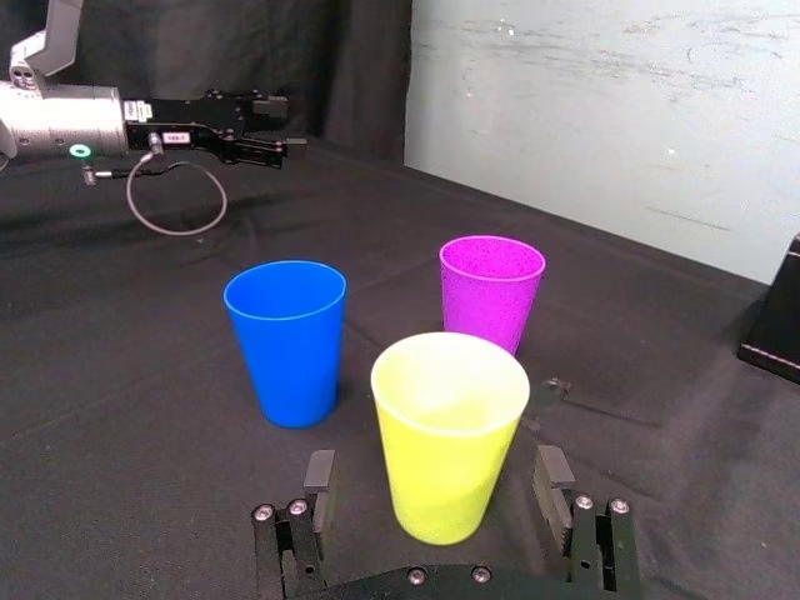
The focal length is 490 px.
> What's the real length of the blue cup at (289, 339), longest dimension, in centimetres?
9.5 cm
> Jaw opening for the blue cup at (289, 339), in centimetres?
5.3 cm
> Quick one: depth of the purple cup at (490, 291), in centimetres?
27.7 cm
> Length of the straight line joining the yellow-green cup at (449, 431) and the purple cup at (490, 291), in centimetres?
12.1 cm
